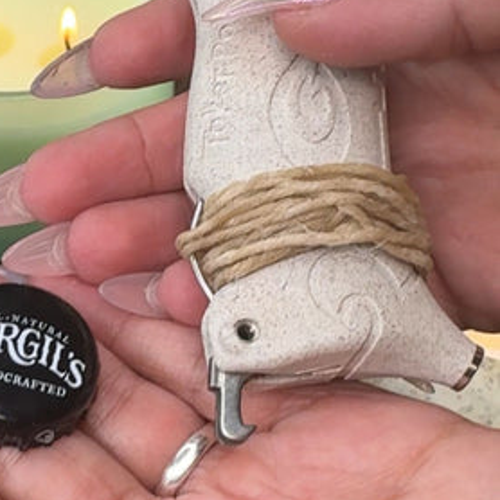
the silver ring @ (186, 461) distance from the metal bottle cap @ (13, 366)	3.7 centimetres
